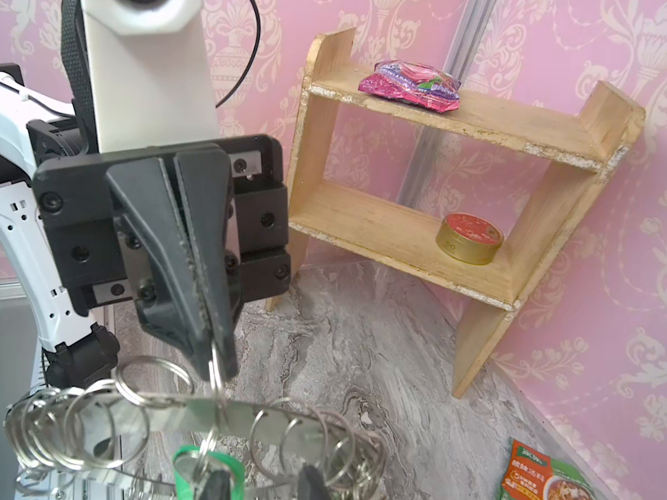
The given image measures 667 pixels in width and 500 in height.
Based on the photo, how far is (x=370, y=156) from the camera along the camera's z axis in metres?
0.939

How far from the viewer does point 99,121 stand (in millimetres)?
139

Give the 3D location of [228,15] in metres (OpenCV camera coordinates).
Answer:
(-0.180, -0.368, 0.640)

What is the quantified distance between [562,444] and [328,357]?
417mm

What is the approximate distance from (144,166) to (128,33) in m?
0.040

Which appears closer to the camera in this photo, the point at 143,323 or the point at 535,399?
the point at 143,323

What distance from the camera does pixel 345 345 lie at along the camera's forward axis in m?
0.780

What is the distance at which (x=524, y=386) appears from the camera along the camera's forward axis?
2.713 ft

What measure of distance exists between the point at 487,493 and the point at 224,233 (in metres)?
0.662

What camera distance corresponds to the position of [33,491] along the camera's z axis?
0.412 m

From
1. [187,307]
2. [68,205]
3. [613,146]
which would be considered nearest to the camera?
[187,307]

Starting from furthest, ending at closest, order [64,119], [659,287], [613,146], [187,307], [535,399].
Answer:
[535,399] → [659,287] → [613,146] → [64,119] → [187,307]

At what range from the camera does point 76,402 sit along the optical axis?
115 millimetres

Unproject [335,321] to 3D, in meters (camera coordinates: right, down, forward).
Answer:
(-0.002, 0.143, 0.825)

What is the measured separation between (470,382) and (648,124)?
1.446 feet

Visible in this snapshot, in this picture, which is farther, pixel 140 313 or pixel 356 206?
pixel 356 206

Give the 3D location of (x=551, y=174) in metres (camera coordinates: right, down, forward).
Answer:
(0.331, -0.109, 0.685)

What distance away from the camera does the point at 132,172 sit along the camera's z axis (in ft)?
0.420

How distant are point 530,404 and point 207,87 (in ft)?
2.721

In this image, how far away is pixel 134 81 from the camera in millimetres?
137

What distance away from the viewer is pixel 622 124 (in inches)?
20.65

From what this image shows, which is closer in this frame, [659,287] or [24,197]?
[24,197]

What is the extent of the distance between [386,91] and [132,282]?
0.483 metres
